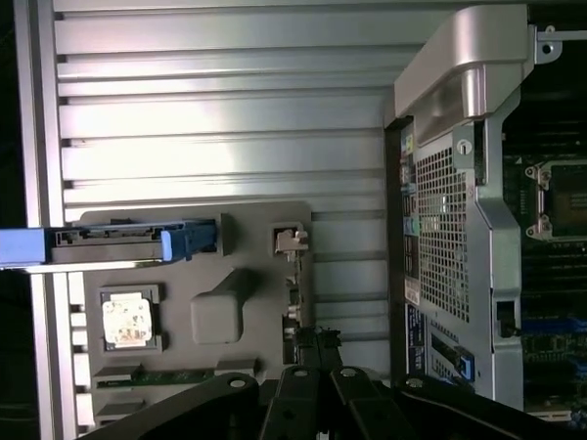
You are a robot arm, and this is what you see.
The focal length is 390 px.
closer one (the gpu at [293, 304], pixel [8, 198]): gpu at [293, 304]
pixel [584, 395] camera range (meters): 0.357
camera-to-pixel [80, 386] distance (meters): 0.370
